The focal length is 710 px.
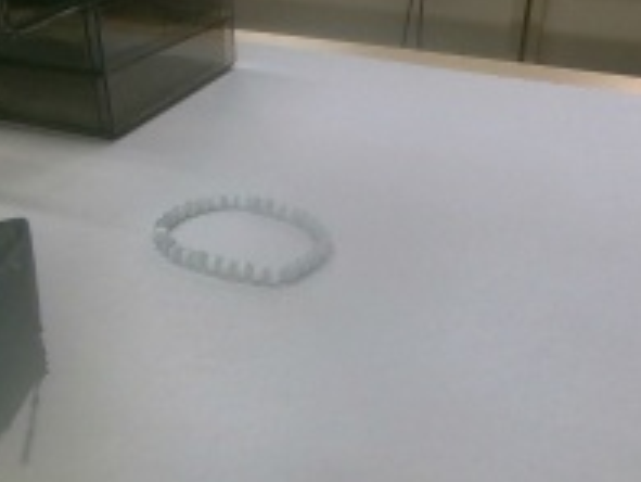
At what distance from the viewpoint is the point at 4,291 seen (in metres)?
0.076

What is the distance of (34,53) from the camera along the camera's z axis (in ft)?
1.145

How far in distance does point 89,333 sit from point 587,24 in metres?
1.392

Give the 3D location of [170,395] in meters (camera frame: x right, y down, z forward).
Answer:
(-0.043, 0.044, 0.203)

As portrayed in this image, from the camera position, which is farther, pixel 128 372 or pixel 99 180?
pixel 99 180

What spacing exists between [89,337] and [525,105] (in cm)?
27.6

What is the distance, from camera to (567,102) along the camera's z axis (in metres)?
0.403

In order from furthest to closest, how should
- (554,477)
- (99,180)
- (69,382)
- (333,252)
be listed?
(99,180)
(333,252)
(69,382)
(554,477)

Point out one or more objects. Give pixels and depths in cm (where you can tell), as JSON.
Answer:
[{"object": "bracelet", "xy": [242, 239]}, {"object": "box", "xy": [102, 53], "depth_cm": 33.6}]

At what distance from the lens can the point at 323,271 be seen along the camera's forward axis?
25.7 cm

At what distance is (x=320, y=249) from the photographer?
0.270 m

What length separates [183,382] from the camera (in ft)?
0.684

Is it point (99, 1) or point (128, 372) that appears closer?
point (128, 372)

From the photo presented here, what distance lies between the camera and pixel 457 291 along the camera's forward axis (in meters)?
0.248

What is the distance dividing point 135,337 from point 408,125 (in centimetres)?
20.6

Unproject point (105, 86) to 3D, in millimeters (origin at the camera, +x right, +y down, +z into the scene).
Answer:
(-106, -77, 343)

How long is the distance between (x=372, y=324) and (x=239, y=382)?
0.160 ft

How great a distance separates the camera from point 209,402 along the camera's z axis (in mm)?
202
